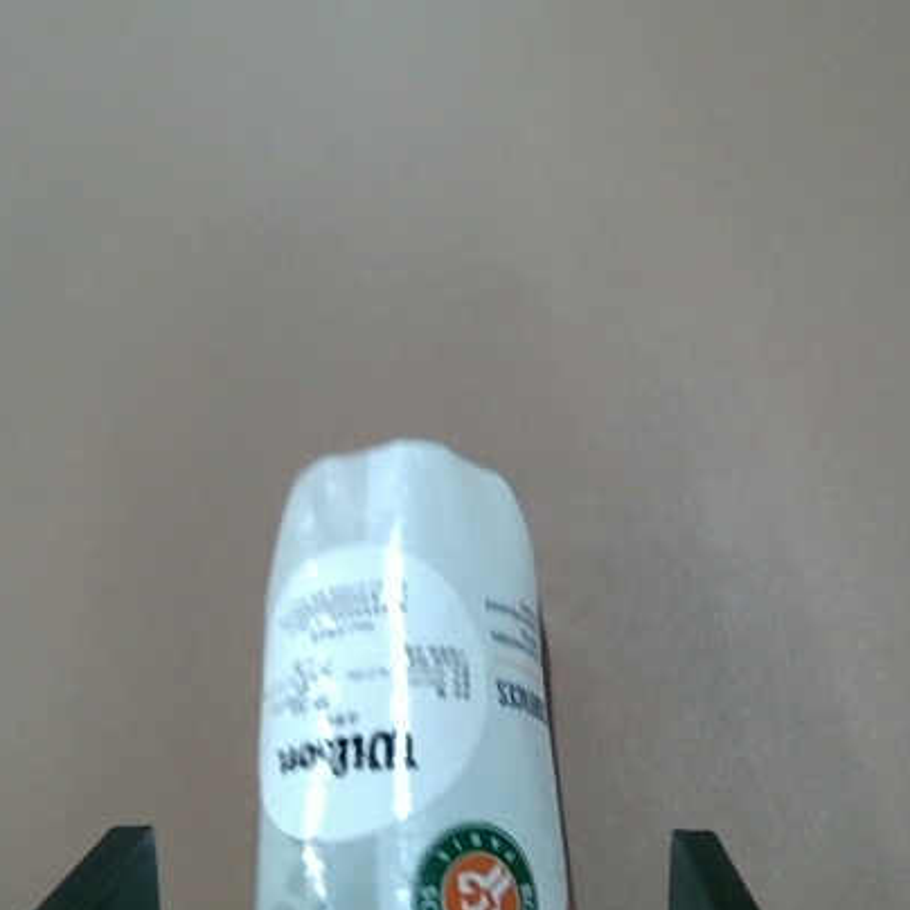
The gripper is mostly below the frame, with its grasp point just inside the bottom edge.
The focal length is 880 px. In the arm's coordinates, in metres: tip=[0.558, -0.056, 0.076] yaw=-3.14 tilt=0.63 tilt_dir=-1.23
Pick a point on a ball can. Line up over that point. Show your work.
Ball can: at (411, 769)
Going straight down, the gripper lands at: (414, 880)
Offset right in the picture ≈ 0.005 m
Offset up in the picture ≈ 0.016 m
Picture right, in the arm's axes = (cos(yaw), sin(yaw)) = (cos(-3.14), sin(-3.14)) = (-1.000, -0.002)
Picture up, in the arm's axes = (-sin(yaw), cos(yaw)) = (0.002, -1.000)
Move = offset right * picture right + offset up * picture up = 0.005 * (-1.000, -0.002) + 0.016 * (0.002, -1.000) = (-0.005, -0.016) m
New position = tip + move = (0.558, -0.056) + (-0.005, -0.016) = (0.553, -0.072) m
Distance to move = sqrt((-0.005)^2 + (-0.016)^2) = 0.017 m
Lined up to begin with (within 0.02 m)? 0.017 < 0.02, so yes
